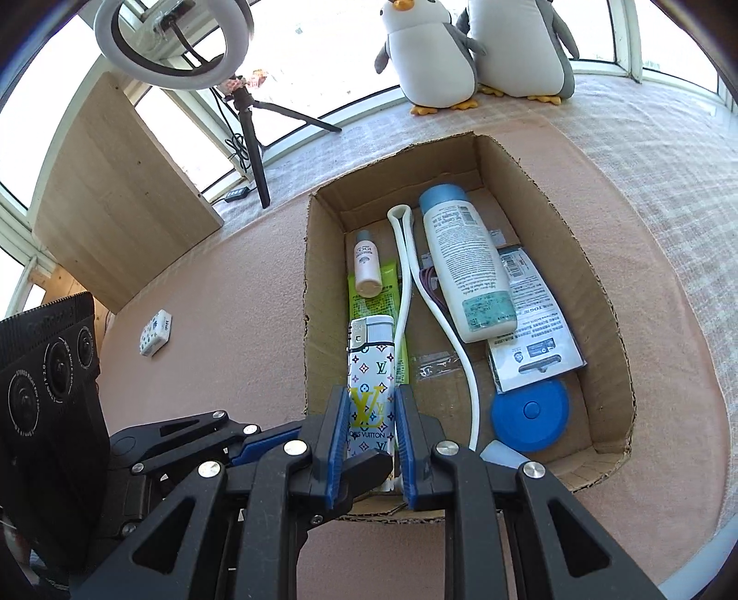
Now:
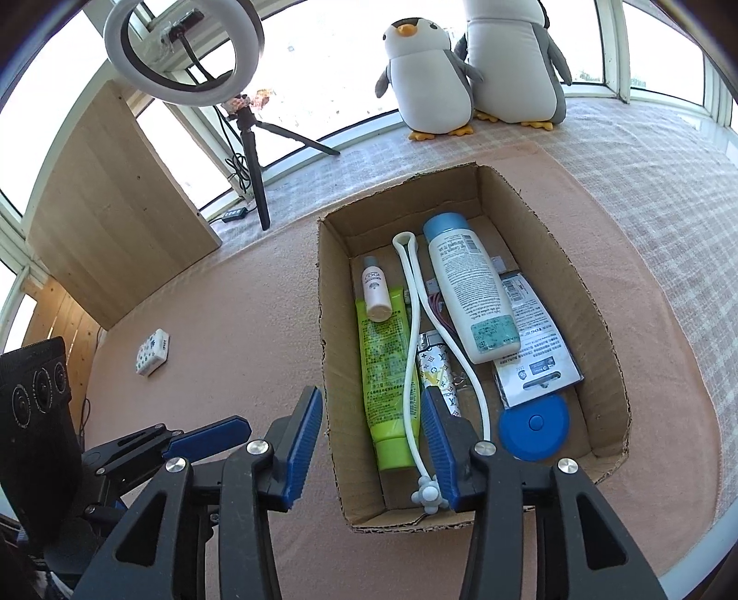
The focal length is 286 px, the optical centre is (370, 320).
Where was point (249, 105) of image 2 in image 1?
[245, 85]
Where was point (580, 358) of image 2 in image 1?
[583, 341]
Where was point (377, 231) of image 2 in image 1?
[372, 205]
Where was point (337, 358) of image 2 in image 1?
[321, 334]
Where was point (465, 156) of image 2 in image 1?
[468, 129]
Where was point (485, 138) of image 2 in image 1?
[490, 111]
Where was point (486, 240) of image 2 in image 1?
[485, 213]
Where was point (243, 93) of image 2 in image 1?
[238, 74]
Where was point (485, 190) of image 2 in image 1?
[484, 160]
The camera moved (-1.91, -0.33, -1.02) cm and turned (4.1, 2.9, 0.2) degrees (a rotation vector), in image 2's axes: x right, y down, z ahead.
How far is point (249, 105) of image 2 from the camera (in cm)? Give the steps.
Match in image 1: (245, 85)
Lens distortion: too large to triangulate
Estimated depth ~ 30.1 cm
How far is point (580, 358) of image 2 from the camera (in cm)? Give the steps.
Match in image 1: (583, 341)
Lens distortion: too large to triangulate
Estimated depth ~ 15.3 cm
